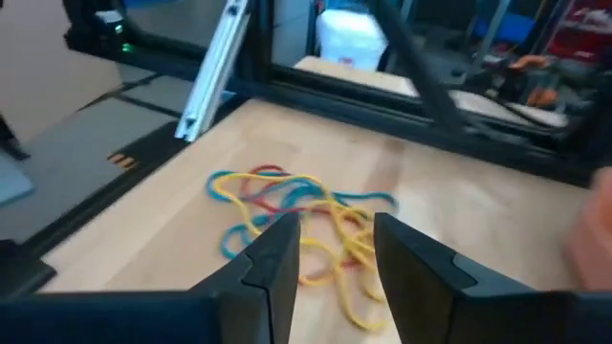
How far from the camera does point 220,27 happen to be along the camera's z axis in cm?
29.5

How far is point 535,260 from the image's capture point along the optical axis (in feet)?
0.702

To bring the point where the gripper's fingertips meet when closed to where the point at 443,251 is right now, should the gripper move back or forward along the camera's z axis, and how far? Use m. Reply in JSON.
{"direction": "back", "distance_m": 0.033}

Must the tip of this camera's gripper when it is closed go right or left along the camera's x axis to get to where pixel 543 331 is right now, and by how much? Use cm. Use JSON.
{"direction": "right", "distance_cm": 2.1}

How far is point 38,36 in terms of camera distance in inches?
61.21

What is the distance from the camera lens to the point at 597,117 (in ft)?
0.898

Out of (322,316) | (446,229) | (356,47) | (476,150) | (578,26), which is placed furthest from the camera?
(578,26)

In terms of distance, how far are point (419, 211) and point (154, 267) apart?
0.616 ft

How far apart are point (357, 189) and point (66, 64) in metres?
2.117

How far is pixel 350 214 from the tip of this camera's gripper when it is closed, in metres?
0.119

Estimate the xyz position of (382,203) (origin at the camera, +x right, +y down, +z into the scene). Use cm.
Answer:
(6.0, 2.2, 24.4)

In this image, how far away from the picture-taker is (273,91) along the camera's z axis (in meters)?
0.356

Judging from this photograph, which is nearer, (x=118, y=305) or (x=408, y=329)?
(x=118, y=305)

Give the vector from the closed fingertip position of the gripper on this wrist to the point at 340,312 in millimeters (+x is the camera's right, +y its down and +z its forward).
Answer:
(8, 57, 60)

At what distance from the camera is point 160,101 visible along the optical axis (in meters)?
2.020

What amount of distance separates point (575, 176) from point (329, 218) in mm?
248

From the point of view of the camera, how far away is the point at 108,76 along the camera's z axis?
203.1 cm

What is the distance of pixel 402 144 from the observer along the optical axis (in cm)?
31.8

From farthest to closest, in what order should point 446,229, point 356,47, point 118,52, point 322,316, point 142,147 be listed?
point 356,47 → point 142,147 → point 118,52 → point 446,229 → point 322,316

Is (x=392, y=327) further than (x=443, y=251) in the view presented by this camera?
Yes

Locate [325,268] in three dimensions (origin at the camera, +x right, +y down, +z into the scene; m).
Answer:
(0.011, 0.057, 0.189)

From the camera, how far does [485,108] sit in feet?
1.321

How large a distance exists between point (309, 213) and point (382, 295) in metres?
0.075

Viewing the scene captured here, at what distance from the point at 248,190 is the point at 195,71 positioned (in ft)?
0.723

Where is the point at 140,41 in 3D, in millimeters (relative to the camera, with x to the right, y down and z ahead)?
(-222, -177, 408)

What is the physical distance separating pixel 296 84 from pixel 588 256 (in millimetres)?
308

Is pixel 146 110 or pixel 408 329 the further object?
pixel 146 110
